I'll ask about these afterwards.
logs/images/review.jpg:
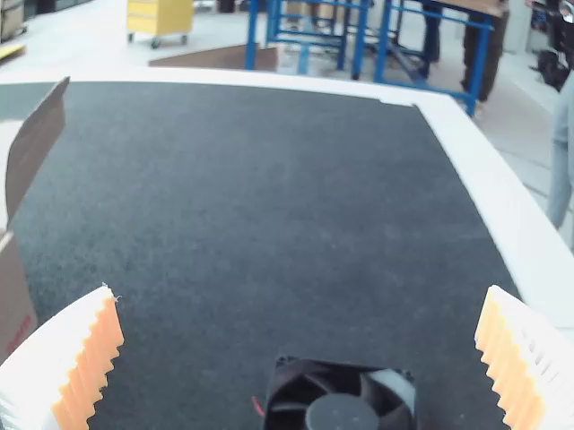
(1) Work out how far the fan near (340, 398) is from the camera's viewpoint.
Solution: 28.6 cm
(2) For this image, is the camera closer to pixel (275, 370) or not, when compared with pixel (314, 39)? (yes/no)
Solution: yes
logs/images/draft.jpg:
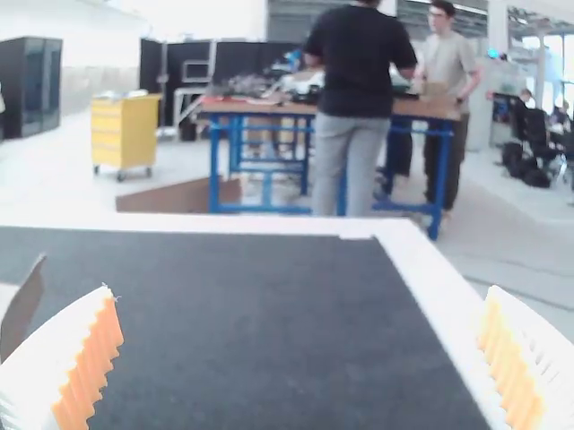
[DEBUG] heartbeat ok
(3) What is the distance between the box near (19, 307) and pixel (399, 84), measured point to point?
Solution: 293.1 cm
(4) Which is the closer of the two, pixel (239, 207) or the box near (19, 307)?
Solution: the box near (19, 307)
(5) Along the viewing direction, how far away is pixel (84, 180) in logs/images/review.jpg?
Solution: 55.3 cm
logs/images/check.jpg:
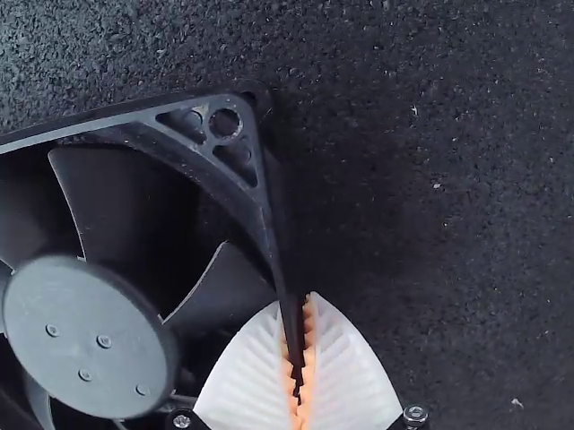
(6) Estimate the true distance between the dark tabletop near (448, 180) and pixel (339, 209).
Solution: 2.6 cm
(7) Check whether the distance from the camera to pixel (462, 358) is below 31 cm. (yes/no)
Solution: yes
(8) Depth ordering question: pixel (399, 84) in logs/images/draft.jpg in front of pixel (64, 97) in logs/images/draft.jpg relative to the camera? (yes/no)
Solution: yes
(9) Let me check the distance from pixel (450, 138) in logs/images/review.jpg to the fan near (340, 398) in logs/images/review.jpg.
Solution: 63.8 cm
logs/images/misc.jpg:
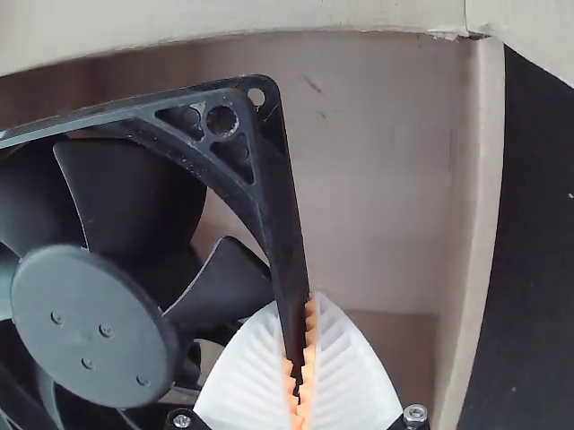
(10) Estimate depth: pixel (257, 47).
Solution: 19.7 cm
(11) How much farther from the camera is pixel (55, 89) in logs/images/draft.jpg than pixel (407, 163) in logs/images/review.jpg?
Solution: 591.9 cm
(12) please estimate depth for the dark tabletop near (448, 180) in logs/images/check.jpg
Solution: 10.8 cm
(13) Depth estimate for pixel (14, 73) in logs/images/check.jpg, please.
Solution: 10.2 cm
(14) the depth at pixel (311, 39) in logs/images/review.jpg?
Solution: 442.6 cm
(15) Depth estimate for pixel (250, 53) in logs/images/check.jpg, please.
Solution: 10.0 cm
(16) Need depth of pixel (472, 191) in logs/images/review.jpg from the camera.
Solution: 64.3 cm
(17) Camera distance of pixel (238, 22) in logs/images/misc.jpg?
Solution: 10.1 cm
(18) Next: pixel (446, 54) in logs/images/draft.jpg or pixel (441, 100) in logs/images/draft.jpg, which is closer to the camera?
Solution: pixel (441, 100) in logs/images/draft.jpg
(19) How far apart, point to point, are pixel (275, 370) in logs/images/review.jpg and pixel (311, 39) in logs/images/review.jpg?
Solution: 453.9 cm
